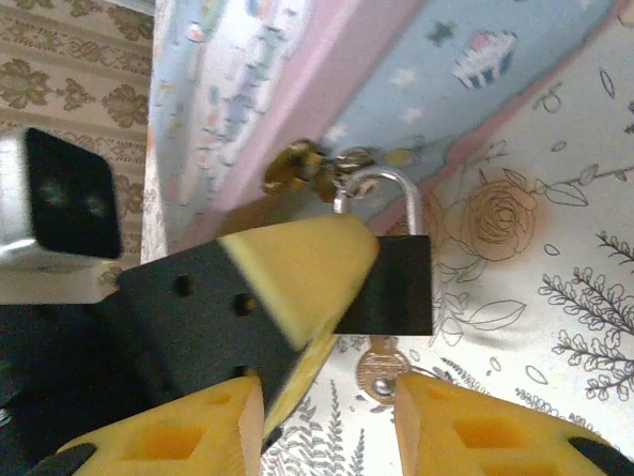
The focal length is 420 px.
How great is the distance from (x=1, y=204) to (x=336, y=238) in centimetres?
10.2

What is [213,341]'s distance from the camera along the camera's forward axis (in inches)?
4.12

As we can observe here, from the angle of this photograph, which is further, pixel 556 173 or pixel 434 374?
pixel 434 374

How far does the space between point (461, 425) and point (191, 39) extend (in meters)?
0.16

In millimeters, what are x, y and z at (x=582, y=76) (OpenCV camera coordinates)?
(74, -45, 114)

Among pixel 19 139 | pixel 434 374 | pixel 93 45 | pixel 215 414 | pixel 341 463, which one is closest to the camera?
pixel 215 414

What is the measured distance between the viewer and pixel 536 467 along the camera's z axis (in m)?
0.06

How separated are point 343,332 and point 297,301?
0.02 metres

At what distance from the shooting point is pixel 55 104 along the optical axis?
23.65 inches

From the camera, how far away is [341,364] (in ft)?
0.65

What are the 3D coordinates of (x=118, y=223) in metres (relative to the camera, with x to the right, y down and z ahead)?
(-0.078, -0.006, 0.164)

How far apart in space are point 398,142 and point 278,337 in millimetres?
66

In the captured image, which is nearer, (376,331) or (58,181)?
(376,331)

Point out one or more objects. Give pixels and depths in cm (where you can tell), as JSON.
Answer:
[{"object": "key", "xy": [380, 371]}, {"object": "pale blue cartoon tin", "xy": [299, 66], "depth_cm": 9.9}, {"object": "padlock", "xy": [401, 286], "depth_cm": 11.8}]

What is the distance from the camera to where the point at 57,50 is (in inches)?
23.73

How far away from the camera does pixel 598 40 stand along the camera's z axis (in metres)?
0.11

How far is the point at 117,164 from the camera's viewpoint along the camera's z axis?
2.117ft

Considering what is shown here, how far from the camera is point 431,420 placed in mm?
69
